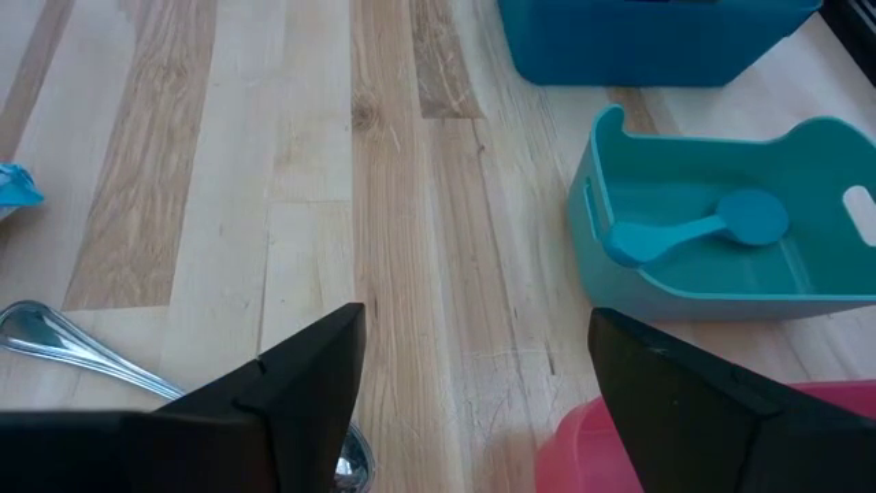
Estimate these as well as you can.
Prompt: Would pushing the scoop @ (749, 218) to the left, as seen from the camera, move it toward the silver spoon @ (41, 334)? Return JSON.
Response: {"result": "yes"}

Prompt: Suppose the silver spoon @ (41, 334) is moved to where the scoop @ (749, 218) now sits. Which way does it go in the image, left or right? Return JSON.
Response: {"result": "right"}

Prompt: Viewing this photo on a small screen that starts at the top and scrolls down, which of the silver spoon @ (41, 334) or the scoop @ (749, 218) comes into view last? Return JSON.
Response: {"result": "the silver spoon"}

